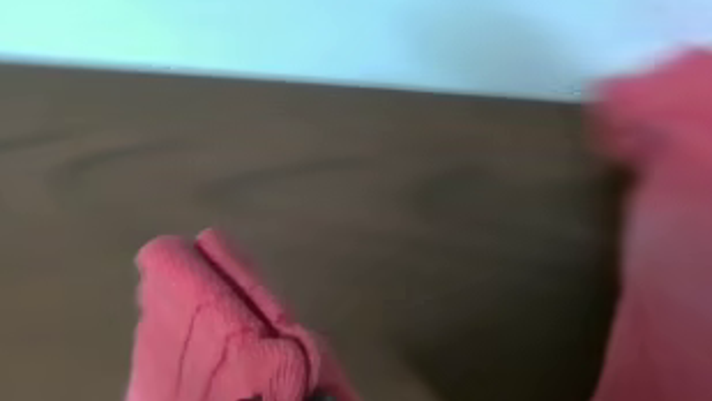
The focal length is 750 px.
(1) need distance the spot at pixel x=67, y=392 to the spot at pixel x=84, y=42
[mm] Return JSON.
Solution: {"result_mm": 263}
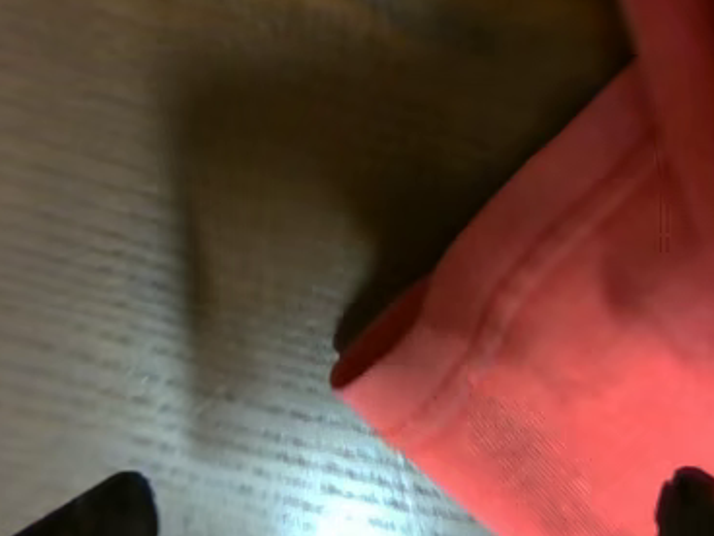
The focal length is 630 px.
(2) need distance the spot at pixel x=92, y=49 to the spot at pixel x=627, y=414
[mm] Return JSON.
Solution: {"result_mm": 123}
